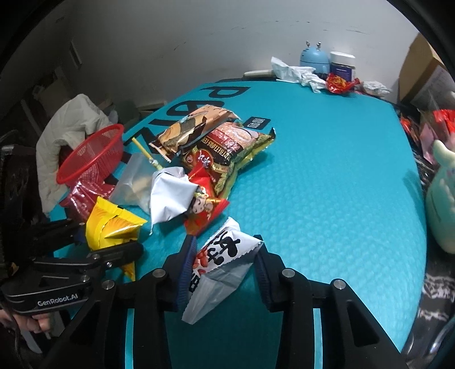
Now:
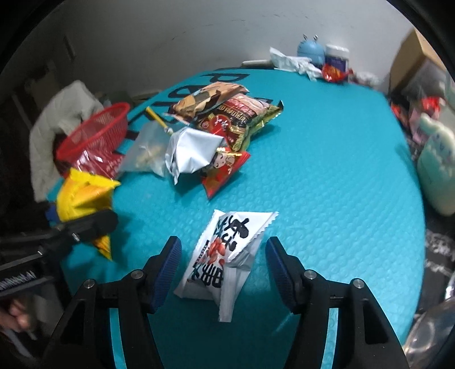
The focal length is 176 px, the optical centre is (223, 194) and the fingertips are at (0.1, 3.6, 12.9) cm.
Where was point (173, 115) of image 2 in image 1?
[157, 147]
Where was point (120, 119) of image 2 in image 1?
[114, 142]
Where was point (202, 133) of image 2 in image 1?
[177, 179]
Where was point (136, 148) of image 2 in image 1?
[121, 184]
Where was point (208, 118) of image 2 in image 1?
[192, 151]
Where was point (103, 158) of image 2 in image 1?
[94, 190]
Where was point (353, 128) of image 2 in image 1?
[357, 152]
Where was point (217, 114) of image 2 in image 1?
[200, 148]
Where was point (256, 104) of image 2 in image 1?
[243, 135]
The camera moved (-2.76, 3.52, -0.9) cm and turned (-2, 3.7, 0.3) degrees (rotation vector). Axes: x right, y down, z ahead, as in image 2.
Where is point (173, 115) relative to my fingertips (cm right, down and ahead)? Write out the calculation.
In image 1: (157, 147)
Lens distortion: large, but it has little effect on this depth
Corrected for the turn = (157, 147) rotated by (2, -3.7, -0.3) degrees = (143, 139)
Shift in x = 143 - 173 = -30 px
Pixels from centre = 143 - 223 = -80 px
Depth = (focal length * move right - pixels from centre * move ahead) / shift = (176 * (-2.76) - (-80) * (-0.9)) / (-30) = (-485.76 - 72) / (-30) = -557.76 / (-30) = 18.6 cm
Right of the camera ≈ -6.0 cm
Down from the camera ≈ -9.3 cm
From the fingertips = (right, down, depth) - fingertips = (-6.0, -9.3, 18.6) - (0.1, 3.6, 12.9) = (-6.1, -12.9, 5.7) cm
Between the fingers? no
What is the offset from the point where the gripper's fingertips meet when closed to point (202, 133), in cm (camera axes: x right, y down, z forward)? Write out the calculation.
In image 1: (177, 179)
Lens distortion: small
Corrected for the turn = (177, 179) rotated by (2, -3.7, -0.3) degrees = (164, 173)
Shift in y = 173 - 133 = 40 px
Pixels from centre = 173 - 194 = -21 px
Depth = (focal length * move down - pixels from centre * move ahead) / shift = (176 * 3.52 - (-21) * (-0.9)) / 40 = (619.52 - 18.9) / 40 = 600.62 / 40 = 15.0 cm
Right of the camera ≈ -1.9 cm
Down from the camera ≈ -5.5 cm
From the fingertips = (right, down, depth) - fingertips = (-1.9, -5.5, 15.0) - (0.1, 3.6, 12.9) = (-2.0, -9.1, 2.1) cm
Between the fingers? no
